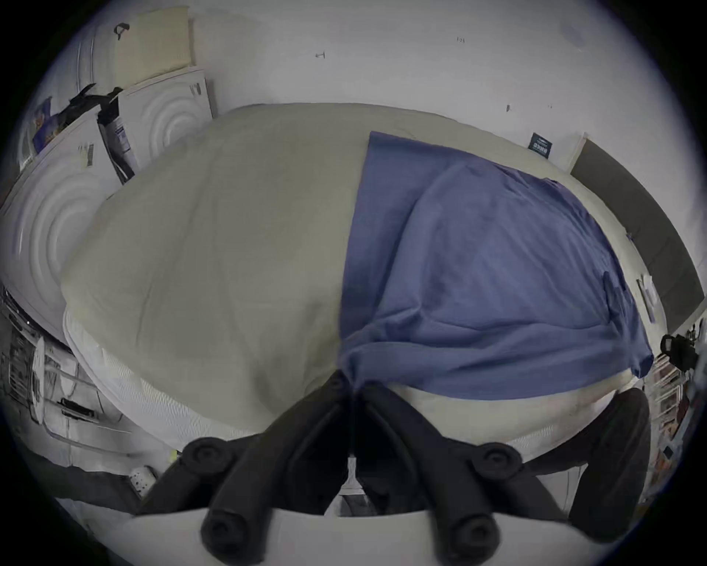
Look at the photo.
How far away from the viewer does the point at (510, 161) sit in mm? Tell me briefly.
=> 441 mm.
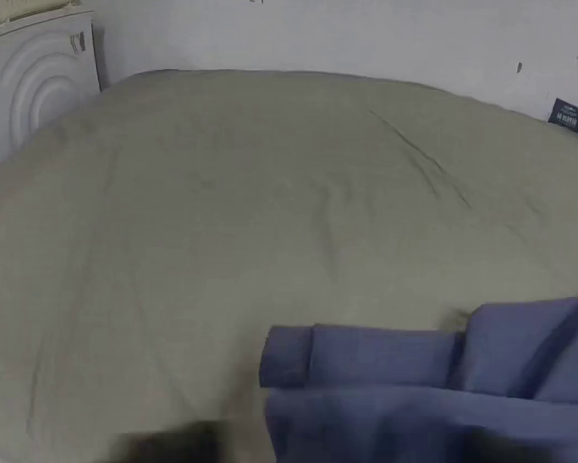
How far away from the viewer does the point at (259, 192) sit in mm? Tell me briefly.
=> 321 mm.
